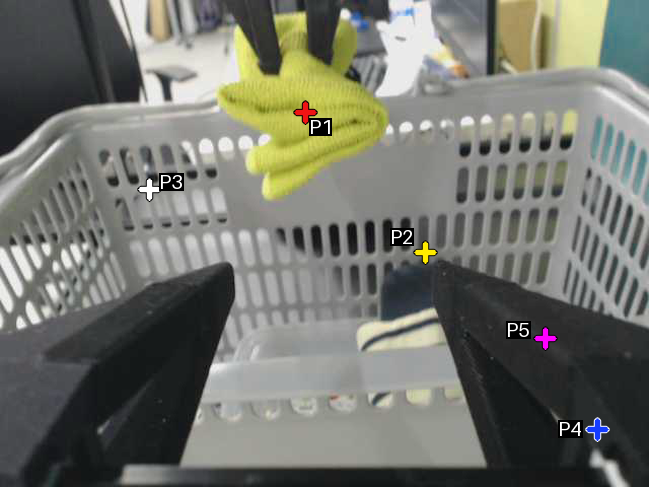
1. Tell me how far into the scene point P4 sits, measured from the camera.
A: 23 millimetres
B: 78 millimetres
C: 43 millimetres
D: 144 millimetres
B
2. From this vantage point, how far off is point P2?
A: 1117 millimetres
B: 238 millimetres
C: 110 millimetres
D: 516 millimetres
D
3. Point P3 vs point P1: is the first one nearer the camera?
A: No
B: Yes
A
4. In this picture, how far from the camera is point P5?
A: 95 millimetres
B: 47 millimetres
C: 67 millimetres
A
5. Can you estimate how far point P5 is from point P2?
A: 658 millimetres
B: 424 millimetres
B
